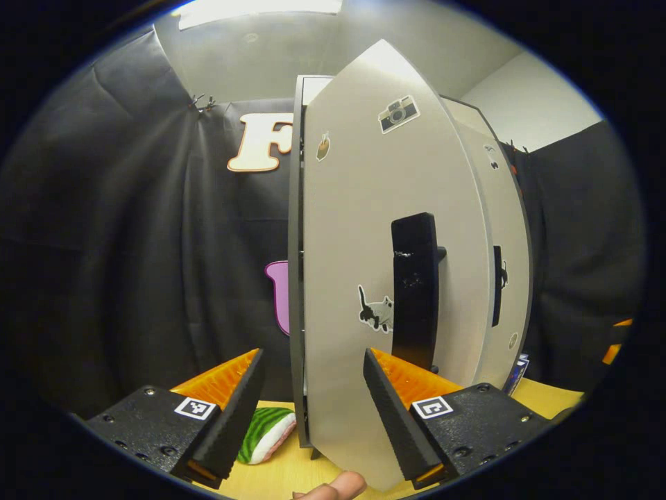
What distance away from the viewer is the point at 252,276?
2.188ft

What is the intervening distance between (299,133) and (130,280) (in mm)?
518

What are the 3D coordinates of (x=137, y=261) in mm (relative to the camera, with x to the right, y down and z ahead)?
(-465, 28, 376)

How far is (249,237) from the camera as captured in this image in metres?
0.664

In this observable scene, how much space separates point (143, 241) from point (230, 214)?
304 millimetres

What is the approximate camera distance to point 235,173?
653 mm

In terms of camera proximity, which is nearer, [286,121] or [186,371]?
[186,371]

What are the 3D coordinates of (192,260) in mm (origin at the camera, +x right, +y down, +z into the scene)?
(-440, 34, 597)

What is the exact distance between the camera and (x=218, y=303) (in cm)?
64.3

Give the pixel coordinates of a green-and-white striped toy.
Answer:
(263,434)

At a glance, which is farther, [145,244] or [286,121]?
[286,121]

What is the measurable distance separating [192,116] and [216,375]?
928 millimetres

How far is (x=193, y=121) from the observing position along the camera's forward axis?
581mm

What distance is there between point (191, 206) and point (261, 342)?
577 mm

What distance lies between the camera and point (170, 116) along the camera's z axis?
1.388 ft

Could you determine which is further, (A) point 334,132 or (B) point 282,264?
(B) point 282,264

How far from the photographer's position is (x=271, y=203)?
672mm

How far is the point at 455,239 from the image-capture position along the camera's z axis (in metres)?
0.138
